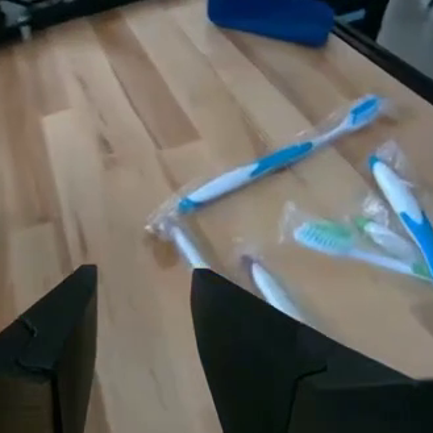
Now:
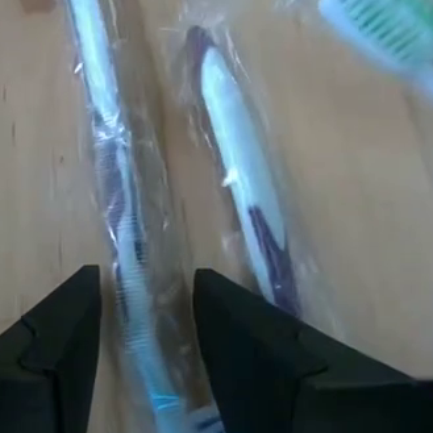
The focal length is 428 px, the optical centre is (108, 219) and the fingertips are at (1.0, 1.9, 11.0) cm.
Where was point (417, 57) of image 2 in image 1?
[344, 247]
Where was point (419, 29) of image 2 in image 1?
[337, 238]
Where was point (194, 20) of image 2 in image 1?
[242, 252]
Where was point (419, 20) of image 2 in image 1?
[335, 235]
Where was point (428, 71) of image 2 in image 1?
[353, 251]
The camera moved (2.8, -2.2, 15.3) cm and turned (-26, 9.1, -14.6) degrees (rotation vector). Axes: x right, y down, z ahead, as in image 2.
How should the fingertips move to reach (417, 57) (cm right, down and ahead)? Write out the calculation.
Match in image 1: (344, 247)
Lens distortion: small
With the camera's turn undone = (344, 247) rotated by (26, -9.1, 14.6) degrees = (280, 102)
Disparity in x = 280 − 417 = -137 px
Pixels from centre = 280 − 108 = 172 px
Depth = (focal length × move right − pixels from centre × move ahead) ÷ disparity = (428 × 2.8 − 172 × 15.3) ÷ (-137) = (1198.4 − 2631.6) ÷ (-137) = -1433.2 ÷ (-137) = 10.5 cm
Right of the camera ≈ 7.8 cm
Down from the camera ≈ -4.0 cm
From the fingertips = (right, down, depth) − fingertips = (7.8, -4.0, 10.5) − (1.0, 1.9, 11.0) = (6.8, -5.9, -0.5) cm
Between the fingers? no
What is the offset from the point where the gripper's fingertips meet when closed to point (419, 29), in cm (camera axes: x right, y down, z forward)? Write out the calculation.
Match in image 1: (337, 238)
Lens distortion: small
With the camera's turn undone = (337, 238) rotated by (26, -9.1, 14.6) degrees = (278, 92)
Disparity in x = 278 − 419 = -141 px
Pixels from centre = 278 − 108 = 170 px
Depth = (focal length × move right − pixels from centre × move ahead) ÷ disparity = (428 × 2.8 − 170 × 15.3) ÷ (-141) = (1198.4 − 2601) ÷ (-141) = -1402.6 ÷ (-141) = 9.9 cm
Right of the camera = (x − centre x) × depth ÷ focal length = (419 − 108) × 9.9 ÷ 428 = 7.2 cm
Down from the camera = (y − centre y) × depth ÷ focal length = (29 − 219) × 9.9 ÷ 428 = -4.4 cm
From the fingertips = (right, down, depth) − fingertips = (7.2, -4.4, 9.9) − (1.0, 1.9, 11.0) = (6.2, -6.3, -1.1) cm
Between the fingers? no
